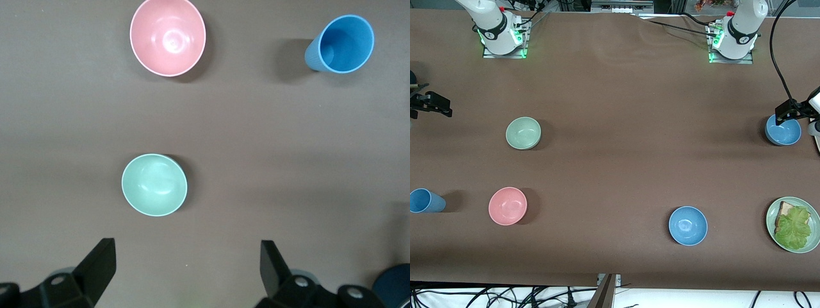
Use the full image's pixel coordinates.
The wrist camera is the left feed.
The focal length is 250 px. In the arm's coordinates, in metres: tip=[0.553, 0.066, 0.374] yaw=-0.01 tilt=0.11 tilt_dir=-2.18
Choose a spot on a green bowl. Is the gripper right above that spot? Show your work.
Green bowl: pixel (154, 185)
Going straight down, the gripper lands at: (211, 146)
Error right in the picture ≈ -0.127 m
Error up in the picture ≈ -0.088 m
Picture right, in the arm's axes = (cos(yaw), sin(yaw)) = (cos(-0.01), sin(-0.01)) = (1.000, -0.010)
Picture up, in the arm's axes = (-sin(yaw), cos(yaw)) = (0.010, 1.000)
Move = error right × picture right + error up × picture up = -0.127 × (1.000, -0.010) + (-0.088) × (0.010, 1.000) = (-0.128, -0.087) m
Target = tip + move = (0.553, 0.066) + (-0.128, -0.087) = (0.425, -0.021) m
Distance to move = √((-0.128)² + (-0.087)²) = 0.155 m
Lined up (within 0.02 m)? 0.155 ≥ 0.02, so no
